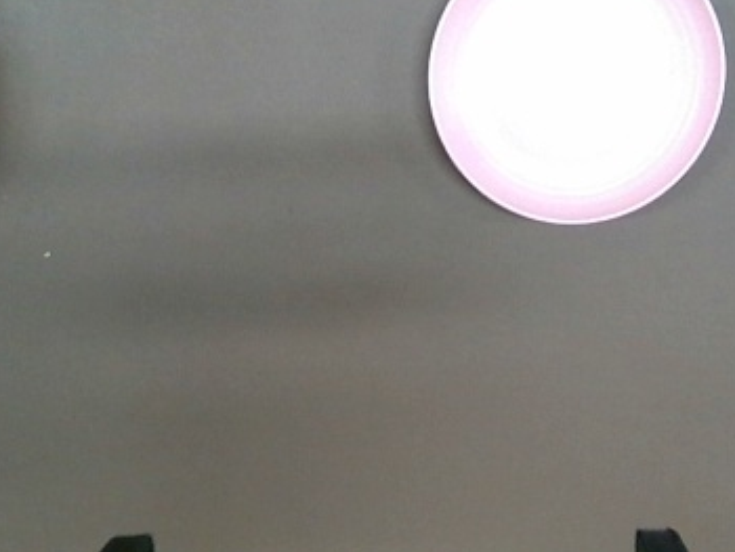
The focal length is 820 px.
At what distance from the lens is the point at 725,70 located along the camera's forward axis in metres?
0.532

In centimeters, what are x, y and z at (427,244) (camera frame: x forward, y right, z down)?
(59.7, 4.5, -2.3)

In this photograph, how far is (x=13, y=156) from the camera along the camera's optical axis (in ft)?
2.037

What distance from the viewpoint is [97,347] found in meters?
0.657

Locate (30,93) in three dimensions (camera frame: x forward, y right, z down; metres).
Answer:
(0.605, -0.241, -0.132)

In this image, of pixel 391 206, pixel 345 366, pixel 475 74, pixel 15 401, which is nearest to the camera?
pixel 475 74

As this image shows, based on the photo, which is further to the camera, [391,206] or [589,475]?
[589,475]

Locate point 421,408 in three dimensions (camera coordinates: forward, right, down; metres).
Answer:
(0.635, 0.043, 0.103)

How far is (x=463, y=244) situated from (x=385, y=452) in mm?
181

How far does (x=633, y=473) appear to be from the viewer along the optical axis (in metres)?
0.628

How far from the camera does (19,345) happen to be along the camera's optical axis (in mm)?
665

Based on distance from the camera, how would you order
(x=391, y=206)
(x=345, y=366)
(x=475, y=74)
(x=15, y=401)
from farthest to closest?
1. (x=15, y=401)
2. (x=345, y=366)
3. (x=391, y=206)
4. (x=475, y=74)

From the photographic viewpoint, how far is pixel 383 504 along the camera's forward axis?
0.665 meters

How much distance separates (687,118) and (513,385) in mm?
235

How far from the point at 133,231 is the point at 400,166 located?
206 mm

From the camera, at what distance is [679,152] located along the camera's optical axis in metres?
0.539

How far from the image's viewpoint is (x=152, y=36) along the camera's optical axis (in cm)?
58.1

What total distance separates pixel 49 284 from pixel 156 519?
0.212 metres

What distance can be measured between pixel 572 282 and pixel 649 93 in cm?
14.6

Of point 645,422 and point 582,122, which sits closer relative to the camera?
point 582,122

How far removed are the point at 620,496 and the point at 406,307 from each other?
0.756ft

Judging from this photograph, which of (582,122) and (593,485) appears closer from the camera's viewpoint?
(582,122)

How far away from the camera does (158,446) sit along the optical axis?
0.675 m
